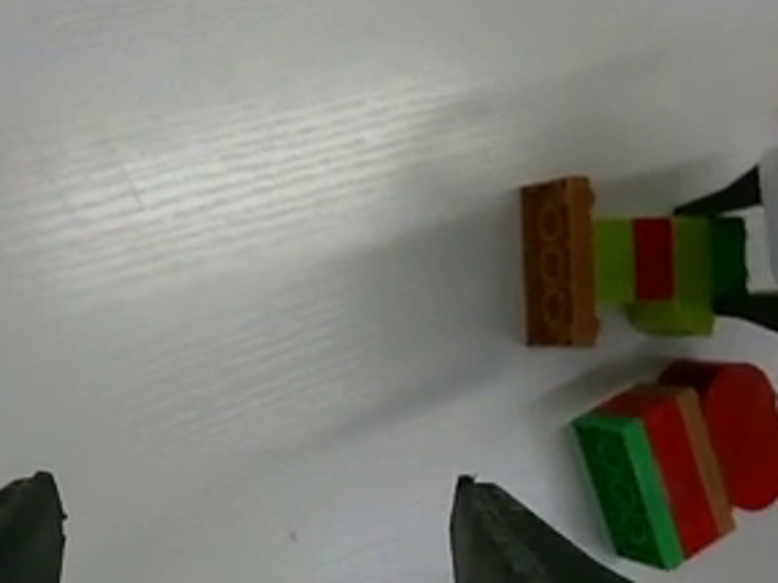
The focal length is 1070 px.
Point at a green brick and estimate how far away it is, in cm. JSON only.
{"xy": [611, 443], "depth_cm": 41.3}
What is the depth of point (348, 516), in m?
0.392
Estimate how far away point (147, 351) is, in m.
0.359
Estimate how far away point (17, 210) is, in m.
0.340
